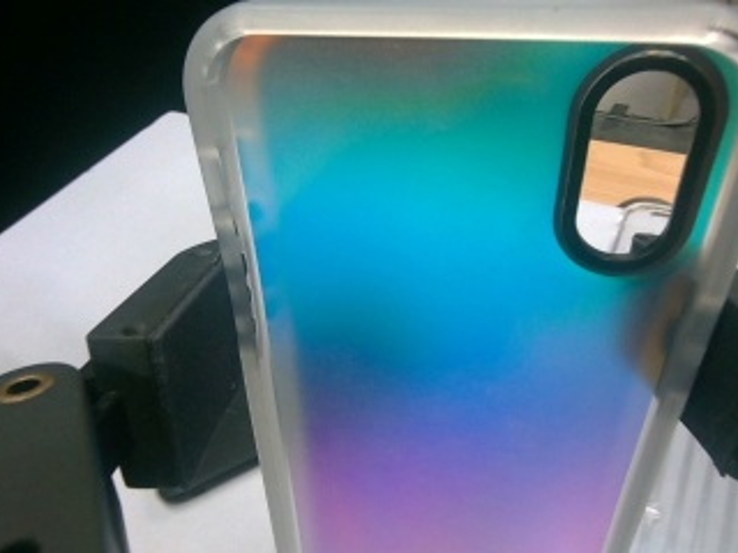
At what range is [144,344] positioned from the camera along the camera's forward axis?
71mm

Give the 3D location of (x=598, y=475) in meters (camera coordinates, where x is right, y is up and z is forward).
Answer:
(0.043, -0.037, 0.091)

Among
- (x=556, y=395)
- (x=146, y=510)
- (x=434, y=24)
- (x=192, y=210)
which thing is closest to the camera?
(x=434, y=24)

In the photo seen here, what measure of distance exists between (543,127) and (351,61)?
0.027m

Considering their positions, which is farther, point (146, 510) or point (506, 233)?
point (146, 510)

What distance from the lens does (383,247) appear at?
7.6cm

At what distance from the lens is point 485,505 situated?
0.320 feet

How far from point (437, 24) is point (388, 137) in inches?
0.60

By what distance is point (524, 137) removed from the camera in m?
0.066

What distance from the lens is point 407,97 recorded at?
0.066 m

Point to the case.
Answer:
(455,312)

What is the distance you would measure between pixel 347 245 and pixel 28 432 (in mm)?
47

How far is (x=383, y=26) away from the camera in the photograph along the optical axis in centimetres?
6.3

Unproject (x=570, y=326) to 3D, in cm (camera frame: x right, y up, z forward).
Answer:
(3.2, -0.8, 7.8)

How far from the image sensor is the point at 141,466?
0.078 metres

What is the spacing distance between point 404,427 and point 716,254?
0.190 ft

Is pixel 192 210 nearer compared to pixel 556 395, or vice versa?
pixel 556 395

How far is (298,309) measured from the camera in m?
0.083
